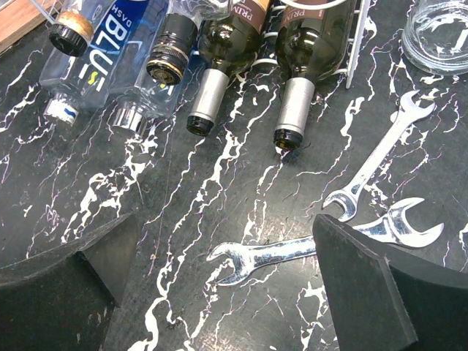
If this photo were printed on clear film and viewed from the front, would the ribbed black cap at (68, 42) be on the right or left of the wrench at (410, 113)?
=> left
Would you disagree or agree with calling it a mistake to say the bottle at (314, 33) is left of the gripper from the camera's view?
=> agree
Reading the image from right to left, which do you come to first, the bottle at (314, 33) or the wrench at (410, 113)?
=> the wrench
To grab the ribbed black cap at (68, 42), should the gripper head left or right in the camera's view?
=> left
